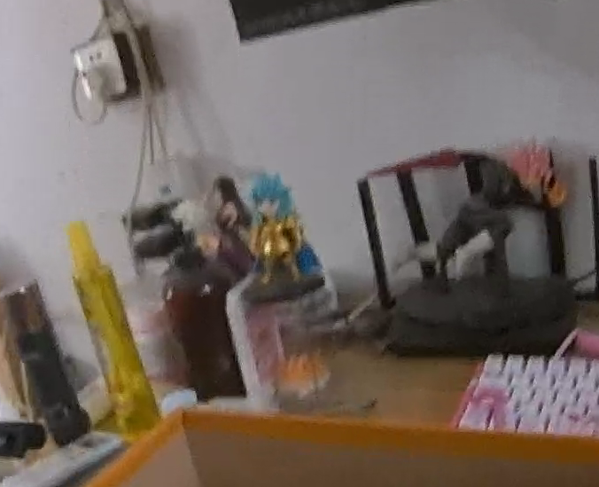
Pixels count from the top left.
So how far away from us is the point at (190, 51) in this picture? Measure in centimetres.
That's 84.1 cm.

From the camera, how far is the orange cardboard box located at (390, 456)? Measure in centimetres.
Somewhere near 31.0 cm.

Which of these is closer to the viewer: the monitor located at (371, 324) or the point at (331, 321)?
I can't find the monitor in this picture.

